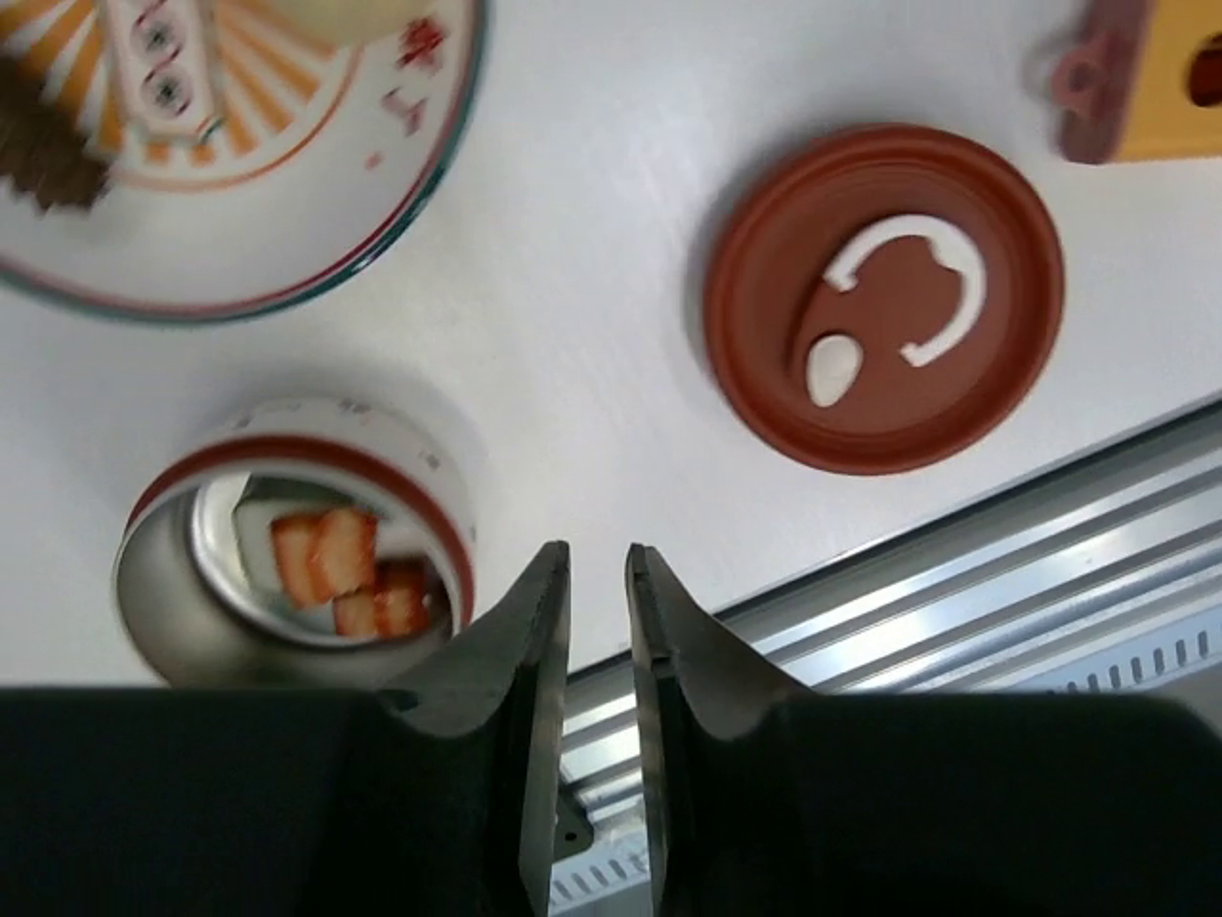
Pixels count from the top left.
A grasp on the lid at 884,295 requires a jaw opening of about 11.8 centimeters.
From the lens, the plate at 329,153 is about 22.7 centimeters away.
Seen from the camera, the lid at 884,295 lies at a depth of 25.5 centimeters.
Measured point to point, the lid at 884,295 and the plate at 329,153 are 18.7 centimeters apart.
